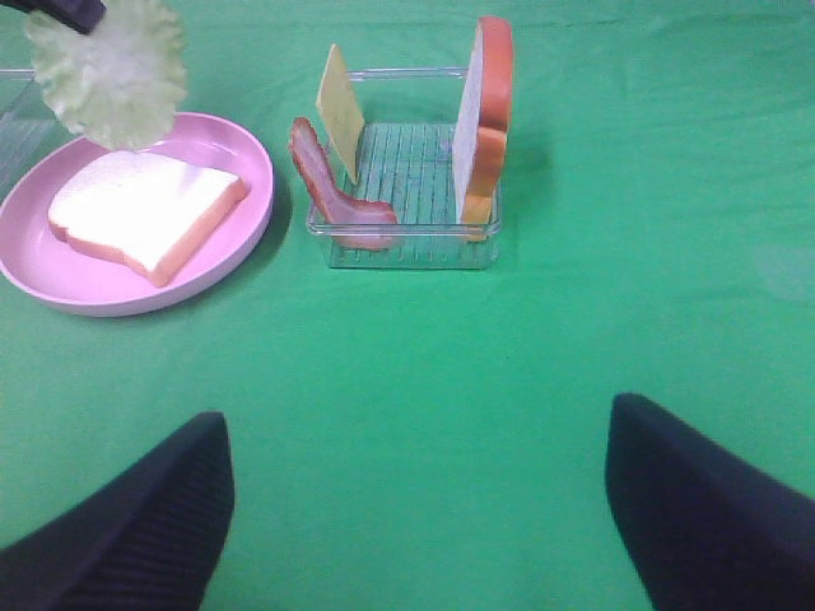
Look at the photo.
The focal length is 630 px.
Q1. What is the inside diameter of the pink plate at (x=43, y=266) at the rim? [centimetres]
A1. 19.4

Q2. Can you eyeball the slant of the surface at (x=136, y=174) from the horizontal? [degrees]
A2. 2

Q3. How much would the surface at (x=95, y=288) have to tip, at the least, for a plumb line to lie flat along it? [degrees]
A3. 83

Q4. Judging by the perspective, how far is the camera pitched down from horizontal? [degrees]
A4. 52

